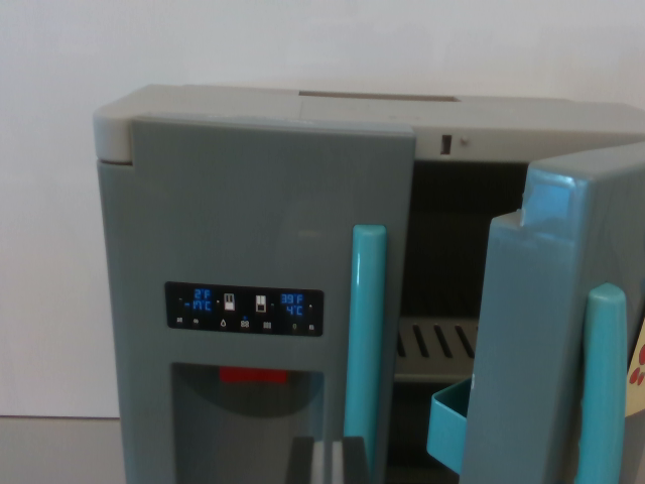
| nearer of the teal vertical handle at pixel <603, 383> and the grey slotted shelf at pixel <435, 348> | teal vertical handle |
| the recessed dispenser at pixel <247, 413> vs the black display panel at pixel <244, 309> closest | black display panel |
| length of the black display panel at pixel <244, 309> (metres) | 0.084 |
